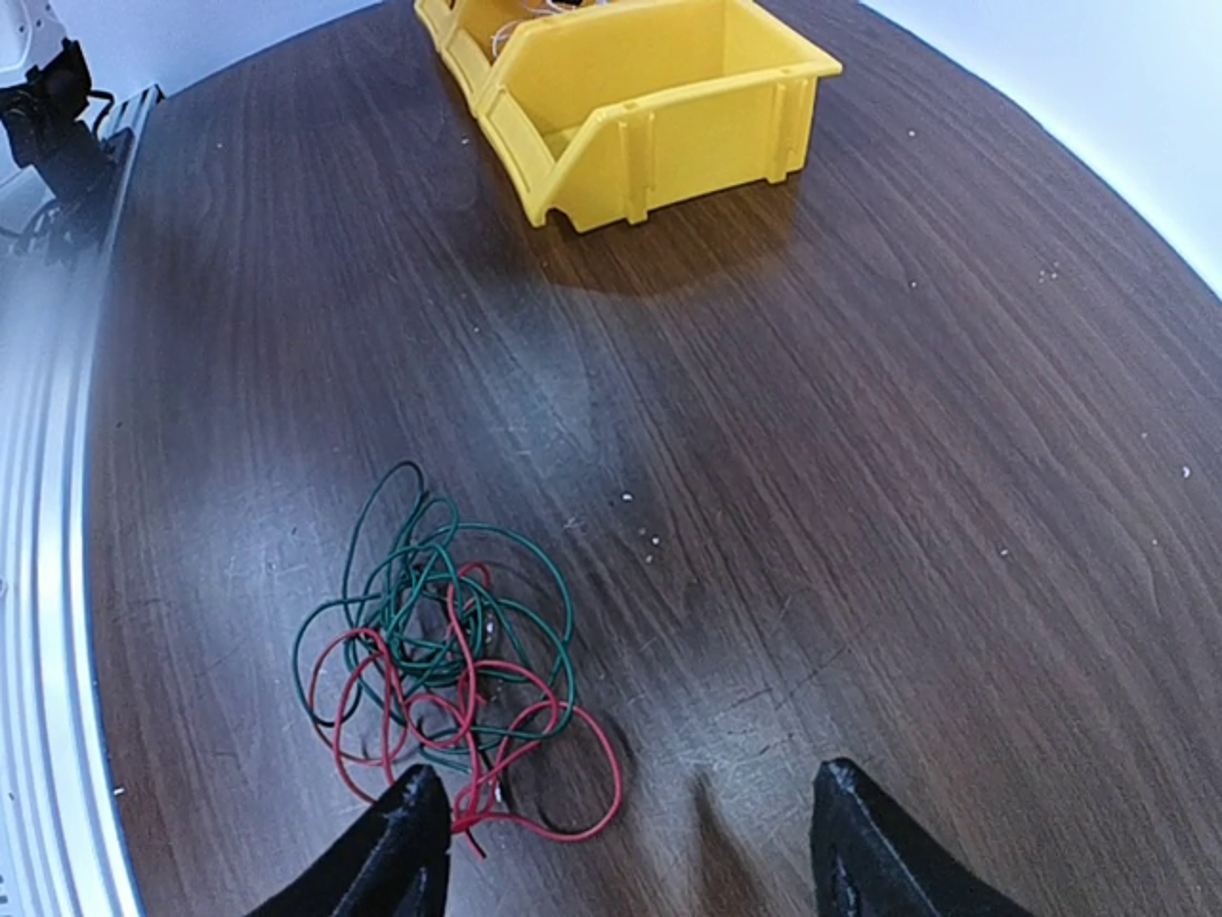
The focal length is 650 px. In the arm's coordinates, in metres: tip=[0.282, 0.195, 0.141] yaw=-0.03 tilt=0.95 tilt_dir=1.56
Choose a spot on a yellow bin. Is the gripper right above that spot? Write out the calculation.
Yellow bin: at (621, 109)
Where the gripper would land: (642, 801)
Offset right in the picture ≈ 0.000 m
Offset up in the picture ≈ 0.271 m
Picture right, in the arm's axes = (cos(yaw), sin(yaw)) = (cos(-0.03), sin(-0.03)) = (1.000, -0.030)
Picture up, in the arm's axes = (-sin(yaw), cos(yaw)) = (0.030, 1.000)
Move = offset right · picture right + offset up · picture up = 0.000 · (1.000, -0.030) + 0.271 · (0.030, 1.000) = (0.008, 0.271) m
Target = tip + move = (0.282, 0.195) + (0.008, 0.271) = (0.290, 0.466) m
Length of the move = √(0.008² + 0.271²) = 0.271 m
Lined up (within 0.02 m)? 0.271 ≥ 0.02, so no
